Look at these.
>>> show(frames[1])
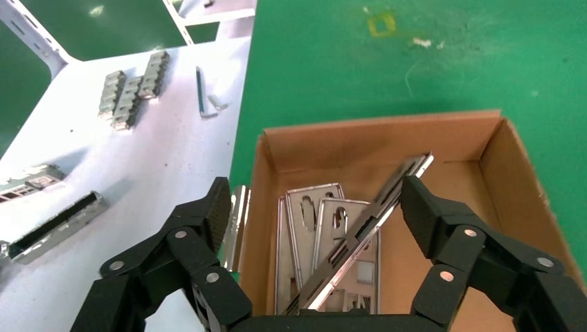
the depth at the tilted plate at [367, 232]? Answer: ~22.3 cm
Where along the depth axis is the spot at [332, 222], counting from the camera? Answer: ~24.0 cm
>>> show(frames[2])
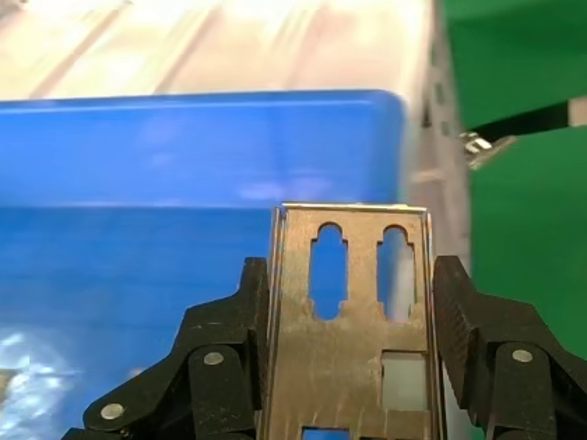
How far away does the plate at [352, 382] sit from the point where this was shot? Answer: ~14.9 cm
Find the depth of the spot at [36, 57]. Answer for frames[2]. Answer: ~61.7 cm
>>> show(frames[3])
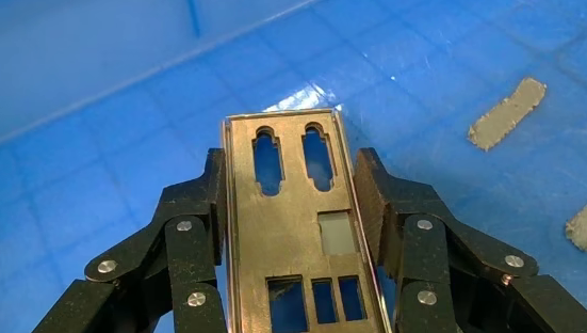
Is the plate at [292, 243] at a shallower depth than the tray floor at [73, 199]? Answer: yes
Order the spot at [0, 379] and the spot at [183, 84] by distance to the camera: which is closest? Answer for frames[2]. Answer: the spot at [0, 379]
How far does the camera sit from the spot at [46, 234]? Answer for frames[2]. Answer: ~38.1 cm
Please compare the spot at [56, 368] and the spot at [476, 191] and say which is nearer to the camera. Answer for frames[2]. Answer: the spot at [56, 368]
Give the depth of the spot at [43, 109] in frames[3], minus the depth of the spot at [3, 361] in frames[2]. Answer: -9.4 cm
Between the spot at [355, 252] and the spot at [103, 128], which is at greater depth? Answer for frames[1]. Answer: the spot at [103, 128]
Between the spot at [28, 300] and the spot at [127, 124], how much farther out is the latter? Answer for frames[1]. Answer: ~12.1 cm
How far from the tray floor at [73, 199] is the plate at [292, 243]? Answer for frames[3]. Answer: ~9.5 cm
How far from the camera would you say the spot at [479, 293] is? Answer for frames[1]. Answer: ~20.1 cm
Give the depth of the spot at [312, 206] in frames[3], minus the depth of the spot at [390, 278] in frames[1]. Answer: -4.6 cm
